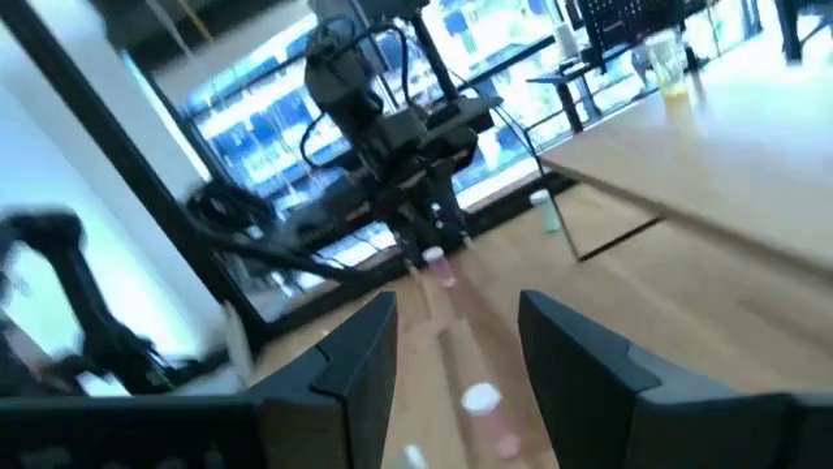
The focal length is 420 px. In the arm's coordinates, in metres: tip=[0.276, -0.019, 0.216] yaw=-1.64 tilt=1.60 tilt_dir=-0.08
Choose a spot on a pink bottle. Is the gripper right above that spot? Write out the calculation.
Pink bottle: at (482, 397)
Going straight down, the gripper lands: below the picture
Error right in the picture: about -0.044 m
Error up in the picture: about 0.165 m
Picture right, in the arm's axes = (cos(yaw), sin(yaw)) = (cos(-1.64), sin(-1.64)) = (-0.069, -0.998)
Picture up, in the arm's axes = (-sin(yaw), cos(yaw)) = (0.998, -0.069)
Move = error right * picture right + error up * picture up = -0.044 * (-0.069, -0.998) + 0.165 * (0.998, -0.069) = (0.168, 0.033) m
Goal = tip + move = (0.276, -0.019) + (0.168, 0.033) = (0.444, 0.014) m
Length of the move = sqrt(0.168^2 + 0.033^2) = 0.171 m
Lined up (within 0.02 m)? 0.171 >= 0.02, so no
